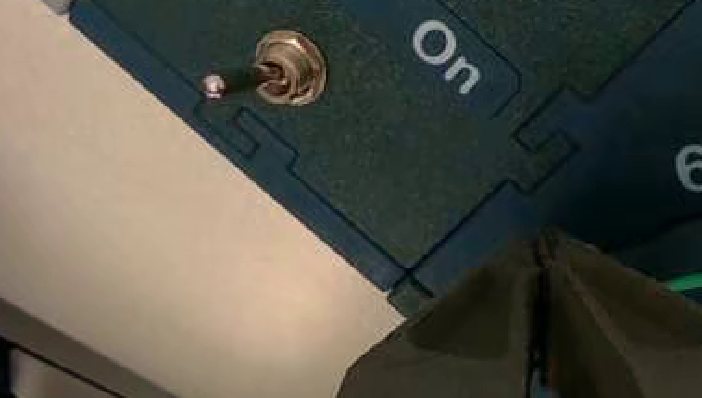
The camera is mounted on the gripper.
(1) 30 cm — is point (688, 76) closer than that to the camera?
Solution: Yep
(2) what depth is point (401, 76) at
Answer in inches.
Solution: 6
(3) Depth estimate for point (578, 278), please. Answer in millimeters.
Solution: 109
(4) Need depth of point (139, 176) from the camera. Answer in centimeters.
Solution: 33
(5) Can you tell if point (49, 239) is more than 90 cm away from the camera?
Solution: Nope
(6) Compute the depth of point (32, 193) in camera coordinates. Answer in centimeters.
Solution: 37
